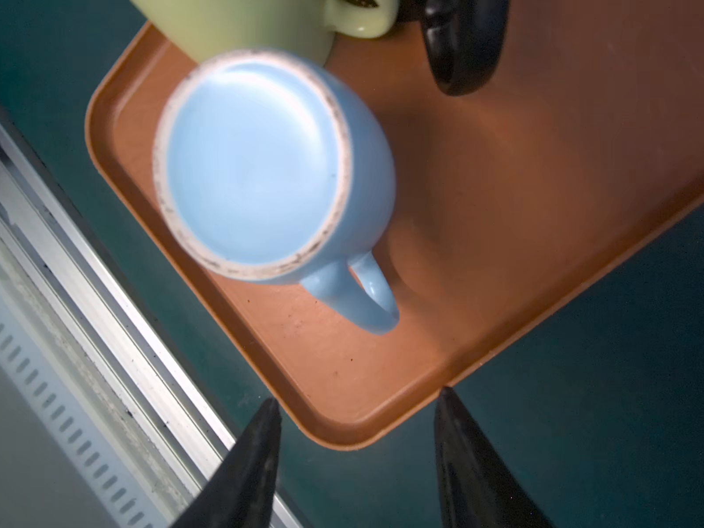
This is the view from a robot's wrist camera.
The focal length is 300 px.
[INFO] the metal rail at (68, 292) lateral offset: Left 21cm.
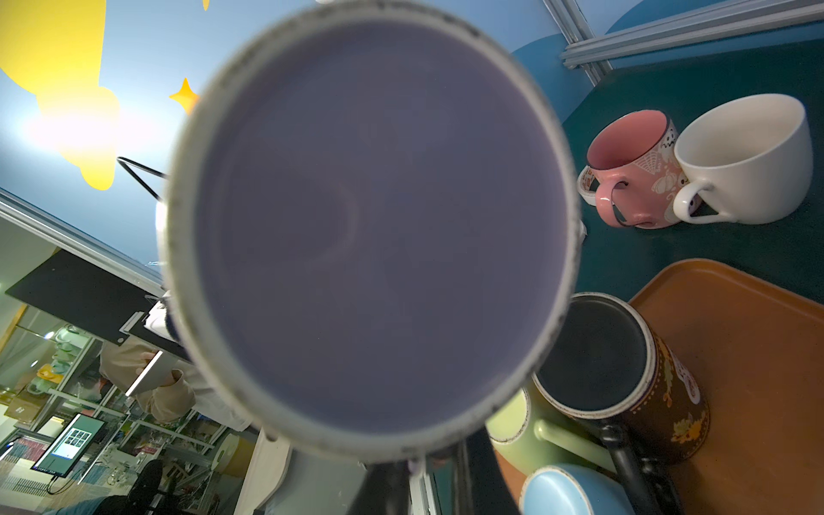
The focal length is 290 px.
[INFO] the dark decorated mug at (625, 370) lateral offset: Right 16cm.
